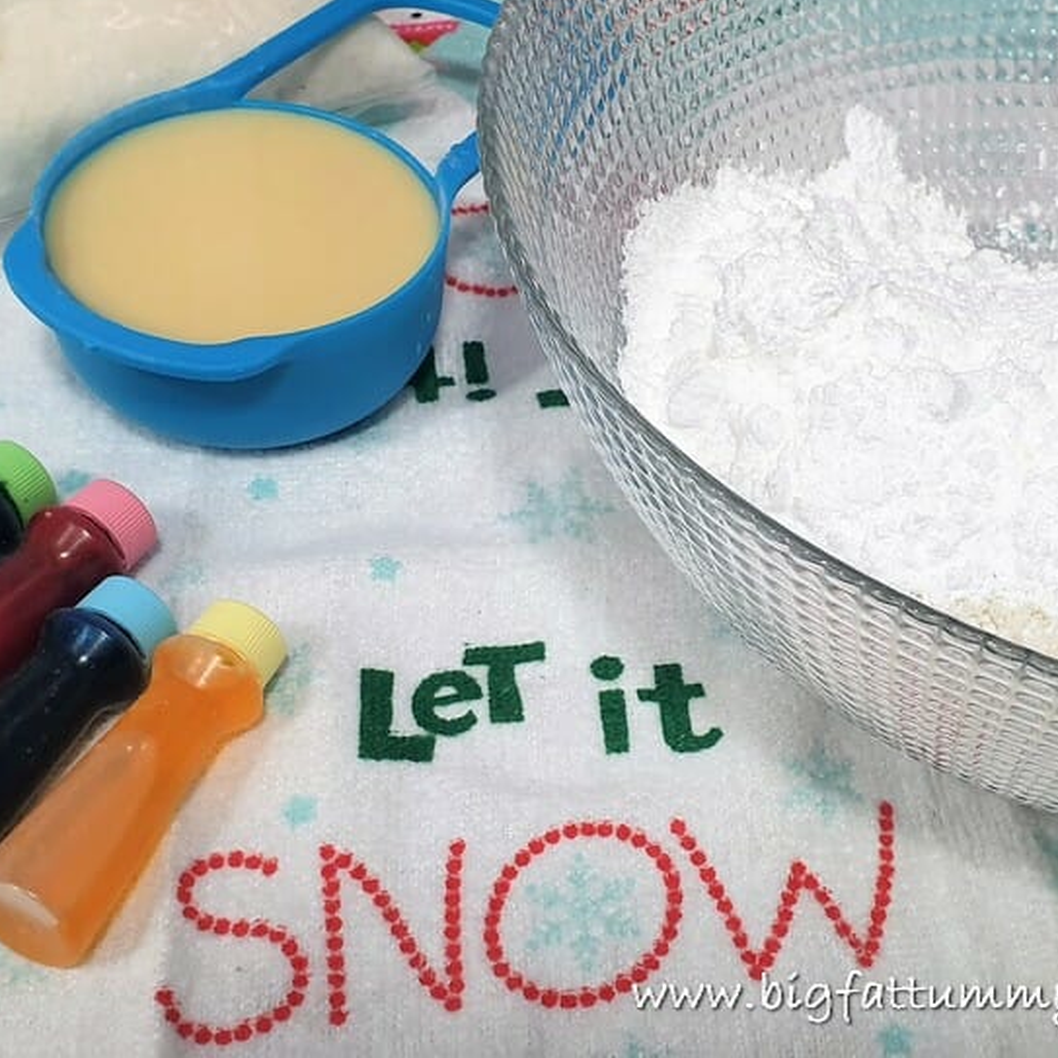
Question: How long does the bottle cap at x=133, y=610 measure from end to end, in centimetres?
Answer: End to end, the bottle cap at x=133, y=610 spans about 1.4 cm.

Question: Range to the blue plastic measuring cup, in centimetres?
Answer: The estimated depth of the blue plastic measuring cup from the camera is 39.3 cm.

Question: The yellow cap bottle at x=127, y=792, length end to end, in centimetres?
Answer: From one end to the other, the yellow cap bottle at x=127, y=792 is roughly 6.3 cm.

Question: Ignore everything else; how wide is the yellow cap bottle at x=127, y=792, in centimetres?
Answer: The span of the yellow cap bottle at x=127, y=792 from edge to edge is 1.6 cm.

